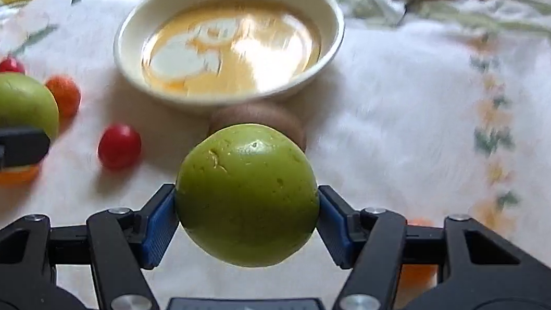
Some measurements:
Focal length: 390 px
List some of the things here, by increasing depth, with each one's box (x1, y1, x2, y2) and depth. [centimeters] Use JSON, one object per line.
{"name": "brown round object", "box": [208, 102, 306, 152], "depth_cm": 23.5}
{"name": "red tomato", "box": [98, 124, 142, 170], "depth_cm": 25.0}
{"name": "orange fruit", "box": [45, 75, 81, 119], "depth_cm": 28.8}

